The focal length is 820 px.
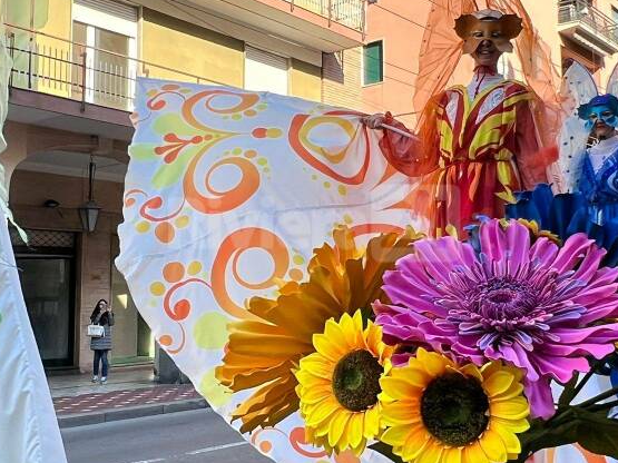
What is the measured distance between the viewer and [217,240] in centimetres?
224

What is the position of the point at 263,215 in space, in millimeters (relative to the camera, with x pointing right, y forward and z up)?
(-124, 2246, 45)

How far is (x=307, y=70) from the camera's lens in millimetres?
16289

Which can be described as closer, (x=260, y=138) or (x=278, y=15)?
(x=260, y=138)

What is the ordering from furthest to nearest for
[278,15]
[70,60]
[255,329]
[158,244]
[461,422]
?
1. [278,15]
2. [70,60]
3. [158,244]
4. [255,329]
5. [461,422]

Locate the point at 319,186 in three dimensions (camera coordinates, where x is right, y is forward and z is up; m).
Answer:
(0.03, 2.33, 0.13)

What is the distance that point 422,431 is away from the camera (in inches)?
38.4

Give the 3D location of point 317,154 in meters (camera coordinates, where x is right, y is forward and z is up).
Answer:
(0.03, 2.38, 0.23)

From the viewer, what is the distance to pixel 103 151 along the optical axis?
12.8m

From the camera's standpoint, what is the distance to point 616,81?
3477 millimetres

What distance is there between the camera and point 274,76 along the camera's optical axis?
15.7 metres

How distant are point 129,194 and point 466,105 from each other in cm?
103

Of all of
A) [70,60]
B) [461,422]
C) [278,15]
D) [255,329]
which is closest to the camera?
[461,422]

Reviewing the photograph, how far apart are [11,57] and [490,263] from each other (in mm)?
2003

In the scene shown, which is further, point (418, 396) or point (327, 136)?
point (327, 136)

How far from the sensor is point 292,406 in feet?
3.81

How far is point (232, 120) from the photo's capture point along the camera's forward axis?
2388 mm

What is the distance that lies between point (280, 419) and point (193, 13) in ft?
45.5

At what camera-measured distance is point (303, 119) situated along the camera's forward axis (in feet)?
7.87

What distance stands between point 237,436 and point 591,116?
18.9 feet

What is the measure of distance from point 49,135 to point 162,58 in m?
2.65

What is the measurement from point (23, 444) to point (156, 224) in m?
0.65
